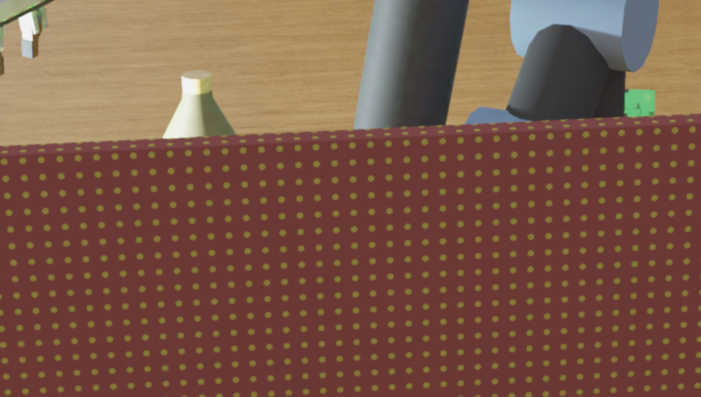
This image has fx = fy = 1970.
The distance from the camera to the point at (x=379, y=6) is 172cm.
The distance separating the point at (x=379, y=6) and the point at (x=369, y=118) is roughly 10cm.
The segment joining the point at (x=322, y=345) and the point at (x=596, y=245) has a length of 20cm.
In this image, the depth of the point at (x=369, y=118) is roughly 176cm.
Checking the point at (x=536, y=62) against the point at (x=322, y=345), the one with less depth is the point at (x=322, y=345).
Taking depth into account, the point at (x=577, y=63) and the point at (x=548, y=24) are 4cm apart.
